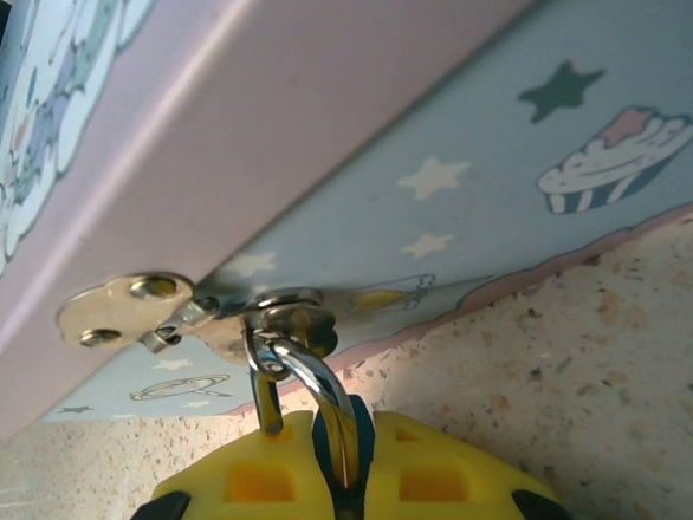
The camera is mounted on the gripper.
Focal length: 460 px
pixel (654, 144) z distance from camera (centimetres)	5
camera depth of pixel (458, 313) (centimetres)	9
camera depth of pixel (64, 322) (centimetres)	6
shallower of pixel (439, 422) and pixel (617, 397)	pixel (617, 397)
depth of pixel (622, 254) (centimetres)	8
